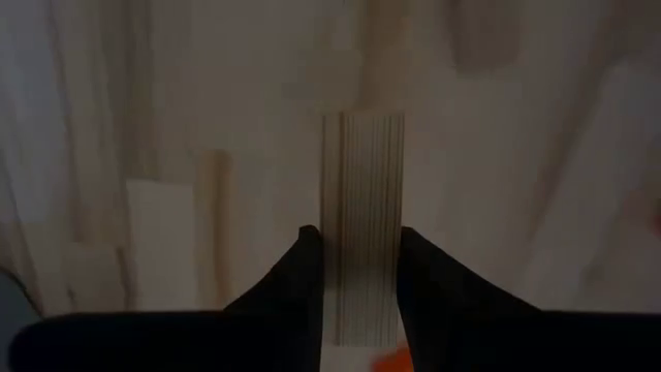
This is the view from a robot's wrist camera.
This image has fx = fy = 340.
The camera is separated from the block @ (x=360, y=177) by 9 centimetres.
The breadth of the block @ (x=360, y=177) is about 2 centimetres.
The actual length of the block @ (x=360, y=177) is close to 7 centimetres.
